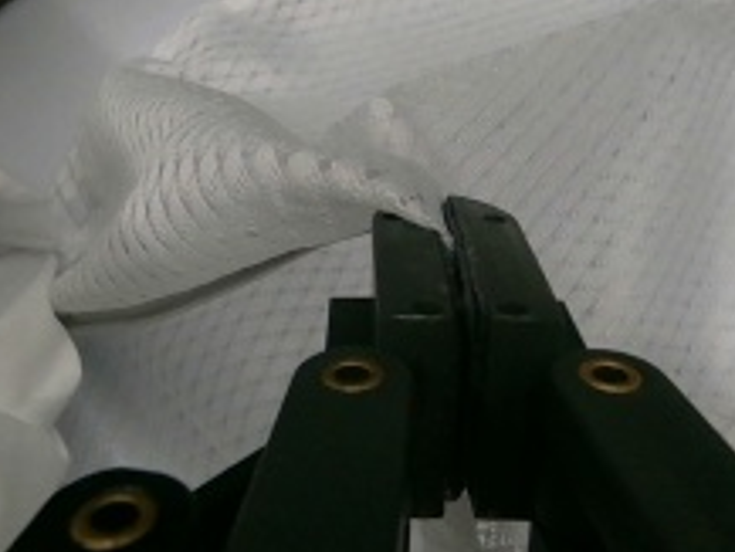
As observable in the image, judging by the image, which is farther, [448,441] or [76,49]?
[76,49]

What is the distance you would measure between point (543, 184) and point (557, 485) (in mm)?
137

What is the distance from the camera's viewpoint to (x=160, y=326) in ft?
0.63

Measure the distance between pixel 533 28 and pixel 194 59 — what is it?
4.32 inches

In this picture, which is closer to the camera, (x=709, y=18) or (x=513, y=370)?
(x=513, y=370)

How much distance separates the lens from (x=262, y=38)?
0.781 feet

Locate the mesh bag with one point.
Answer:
(706, 116)

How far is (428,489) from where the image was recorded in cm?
8.3

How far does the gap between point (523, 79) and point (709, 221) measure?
6.8cm

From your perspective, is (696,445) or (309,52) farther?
(309,52)

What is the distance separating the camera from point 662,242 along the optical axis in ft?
0.66

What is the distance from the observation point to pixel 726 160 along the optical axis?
0.21 meters

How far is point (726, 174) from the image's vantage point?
0.688ft

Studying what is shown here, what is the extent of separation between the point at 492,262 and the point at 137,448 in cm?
13.4

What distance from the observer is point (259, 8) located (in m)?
0.24

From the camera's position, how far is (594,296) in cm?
19.2

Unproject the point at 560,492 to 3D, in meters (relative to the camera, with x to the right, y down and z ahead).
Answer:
(0.019, 0.022, 0.075)

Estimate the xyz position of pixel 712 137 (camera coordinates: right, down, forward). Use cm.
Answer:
(10.2, -4.1, 21.3)
